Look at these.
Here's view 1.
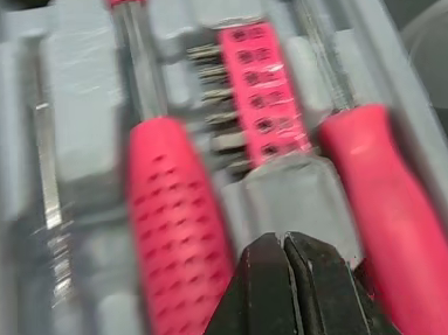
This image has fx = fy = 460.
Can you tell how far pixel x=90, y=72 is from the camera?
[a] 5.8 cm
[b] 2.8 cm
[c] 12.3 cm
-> [c] 12.3 cm
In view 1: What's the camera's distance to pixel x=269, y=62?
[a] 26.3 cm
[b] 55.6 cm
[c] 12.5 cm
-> [c] 12.5 cm
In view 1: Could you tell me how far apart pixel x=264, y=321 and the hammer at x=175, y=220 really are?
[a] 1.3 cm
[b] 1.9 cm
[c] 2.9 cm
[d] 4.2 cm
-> [d] 4.2 cm
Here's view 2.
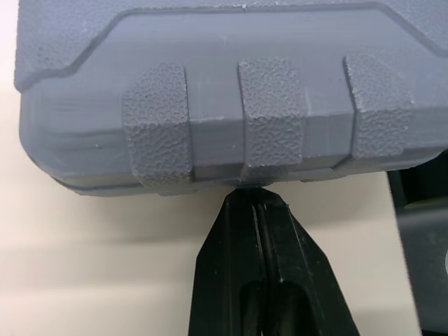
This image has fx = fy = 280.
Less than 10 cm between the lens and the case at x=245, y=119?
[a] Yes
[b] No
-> [a] Yes
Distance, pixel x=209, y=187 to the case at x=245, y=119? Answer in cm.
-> 2.2 cm.
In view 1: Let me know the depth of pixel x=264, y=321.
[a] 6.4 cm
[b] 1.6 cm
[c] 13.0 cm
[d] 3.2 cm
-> [a] 6.4 cm
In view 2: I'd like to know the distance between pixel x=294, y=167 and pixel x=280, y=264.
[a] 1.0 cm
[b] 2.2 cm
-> [b] 2.2 cm
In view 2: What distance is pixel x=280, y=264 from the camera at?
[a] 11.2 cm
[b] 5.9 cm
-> [b] 5.9 cm
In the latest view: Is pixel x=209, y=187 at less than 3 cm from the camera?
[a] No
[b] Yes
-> [a] No
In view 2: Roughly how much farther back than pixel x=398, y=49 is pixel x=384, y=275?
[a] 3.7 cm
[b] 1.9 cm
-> [a] 3.7 cm
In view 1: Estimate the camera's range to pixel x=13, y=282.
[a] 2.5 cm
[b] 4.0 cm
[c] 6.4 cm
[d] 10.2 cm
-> [d] 10.2 cm
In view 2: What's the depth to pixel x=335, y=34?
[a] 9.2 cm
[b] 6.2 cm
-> [b] 6.2 cm
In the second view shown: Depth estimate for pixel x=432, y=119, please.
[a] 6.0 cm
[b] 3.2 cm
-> [a] 6.0 cm
